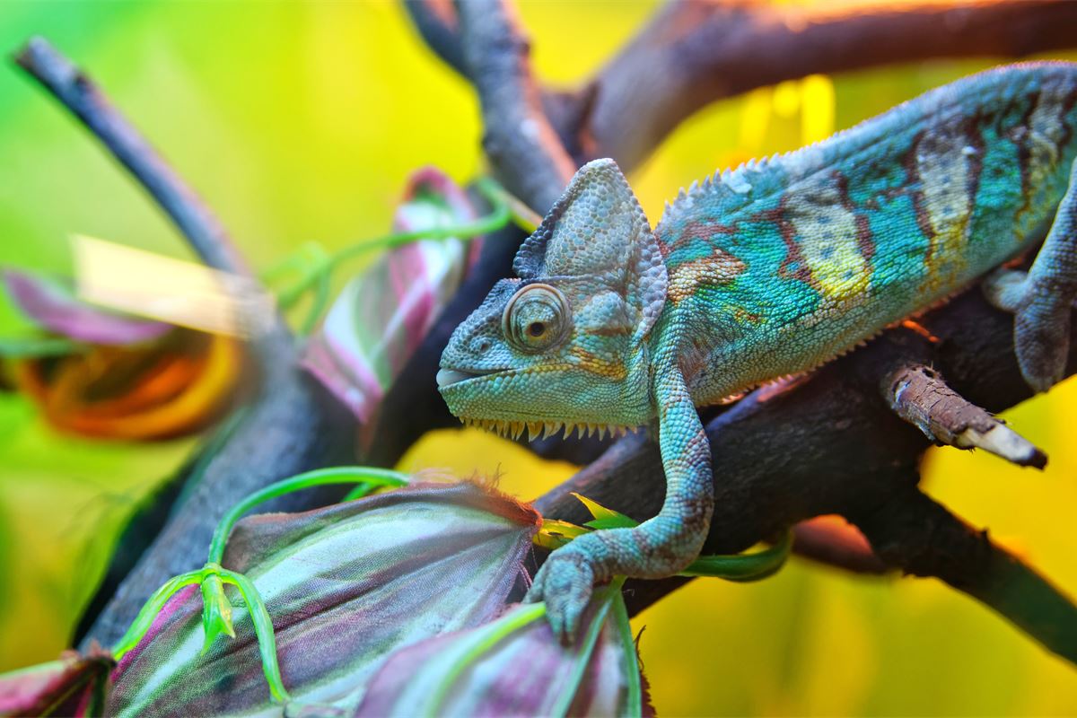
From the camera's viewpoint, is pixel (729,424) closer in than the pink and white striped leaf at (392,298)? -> yep
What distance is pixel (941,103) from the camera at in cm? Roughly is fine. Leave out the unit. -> 18
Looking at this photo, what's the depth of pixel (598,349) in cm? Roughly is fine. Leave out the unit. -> 15
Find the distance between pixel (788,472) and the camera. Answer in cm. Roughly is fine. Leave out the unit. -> 17
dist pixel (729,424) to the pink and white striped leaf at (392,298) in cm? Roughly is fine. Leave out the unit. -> 7
